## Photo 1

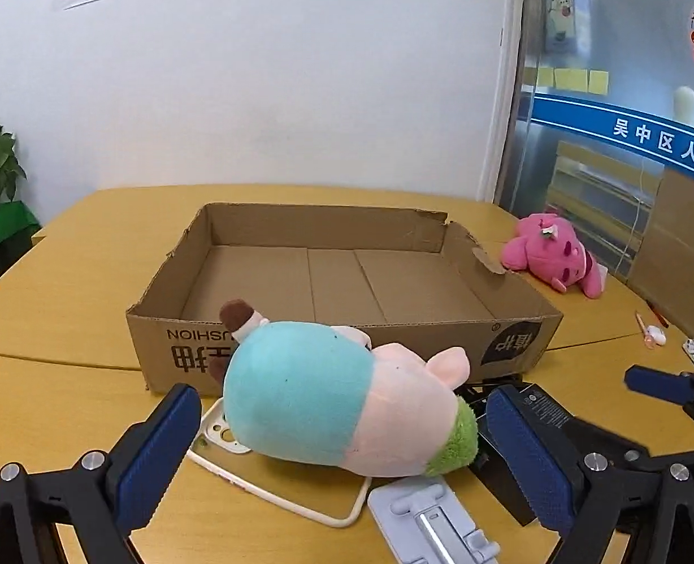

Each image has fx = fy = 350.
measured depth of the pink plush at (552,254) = 0.583 m
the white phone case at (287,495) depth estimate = 0.226 m
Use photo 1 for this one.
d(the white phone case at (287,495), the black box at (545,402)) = 0.246 m
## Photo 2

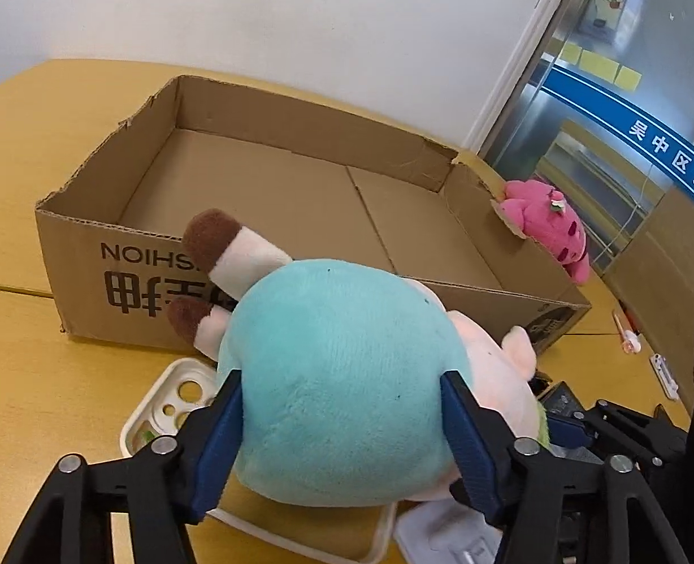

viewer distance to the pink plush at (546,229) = 0.550 m
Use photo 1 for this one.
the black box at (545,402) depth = 0.280 m
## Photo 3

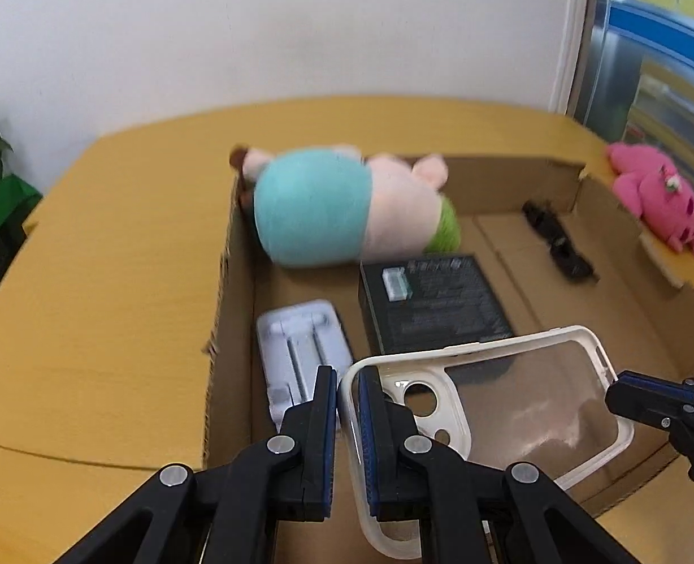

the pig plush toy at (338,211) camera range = 0.270 m
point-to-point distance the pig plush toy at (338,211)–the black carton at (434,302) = 0.102 m
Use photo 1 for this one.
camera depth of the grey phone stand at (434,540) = 0.184 m
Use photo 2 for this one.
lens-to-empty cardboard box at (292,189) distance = 0.380 m
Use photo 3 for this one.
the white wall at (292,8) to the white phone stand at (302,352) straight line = 0.764 m
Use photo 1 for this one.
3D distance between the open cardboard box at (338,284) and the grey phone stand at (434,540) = 0.378 m
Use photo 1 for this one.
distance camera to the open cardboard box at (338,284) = 0.512 m
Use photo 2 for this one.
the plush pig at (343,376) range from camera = 0.097 m
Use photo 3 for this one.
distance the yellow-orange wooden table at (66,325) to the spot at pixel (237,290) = 0.230 m
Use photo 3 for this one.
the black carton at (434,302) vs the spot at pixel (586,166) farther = The spot at pixel (586,166)
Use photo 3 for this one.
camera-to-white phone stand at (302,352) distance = 0.247 m
